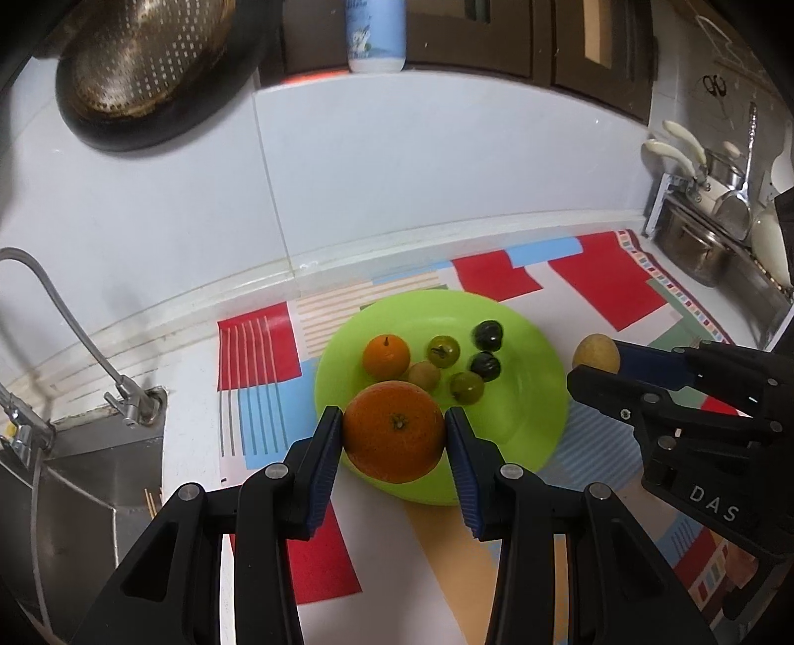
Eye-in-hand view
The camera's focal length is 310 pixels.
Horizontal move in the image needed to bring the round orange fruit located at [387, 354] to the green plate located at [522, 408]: right.
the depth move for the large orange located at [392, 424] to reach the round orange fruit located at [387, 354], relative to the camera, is farther
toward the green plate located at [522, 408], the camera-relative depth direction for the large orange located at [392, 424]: farther
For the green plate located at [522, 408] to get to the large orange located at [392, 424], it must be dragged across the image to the left.
